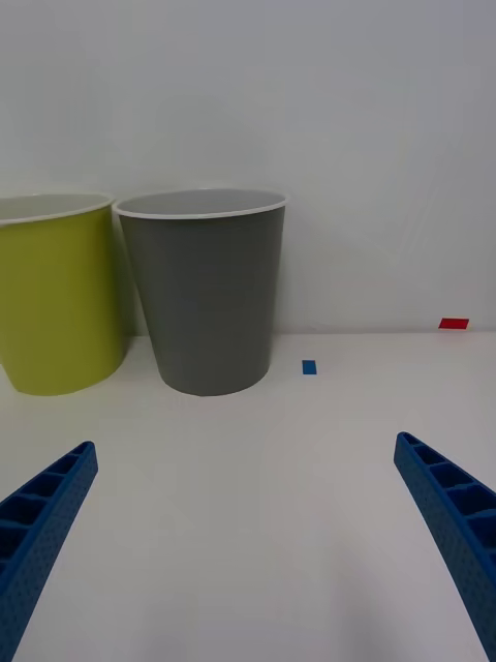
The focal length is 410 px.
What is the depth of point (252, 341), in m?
0.509
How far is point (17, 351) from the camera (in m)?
0.546
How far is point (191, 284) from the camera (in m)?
0.453
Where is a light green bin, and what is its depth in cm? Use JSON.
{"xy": [59, 311], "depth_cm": 52.2}
